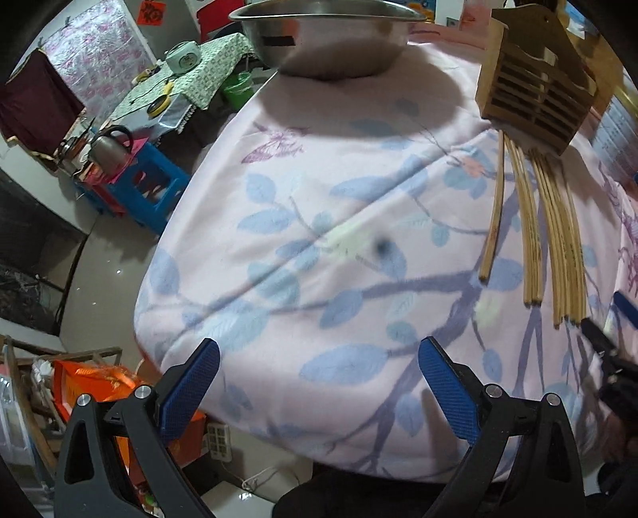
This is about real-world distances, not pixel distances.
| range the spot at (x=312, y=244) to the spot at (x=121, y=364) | 146.4 cm. |
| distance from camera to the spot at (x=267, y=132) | 23.1 cm. |
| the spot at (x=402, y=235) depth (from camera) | 17.3 cm. |
